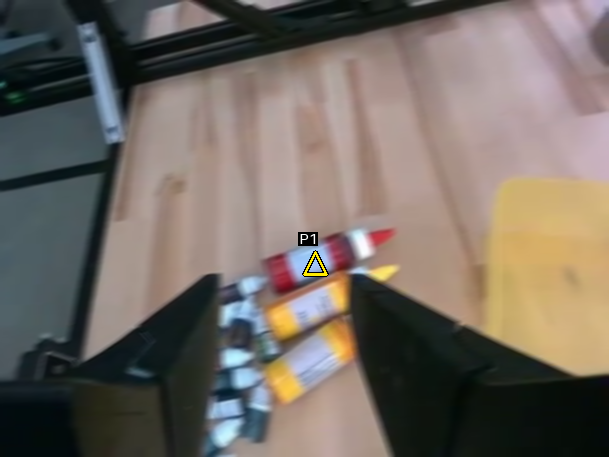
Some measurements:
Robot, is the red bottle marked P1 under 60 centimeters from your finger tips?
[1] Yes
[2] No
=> 1
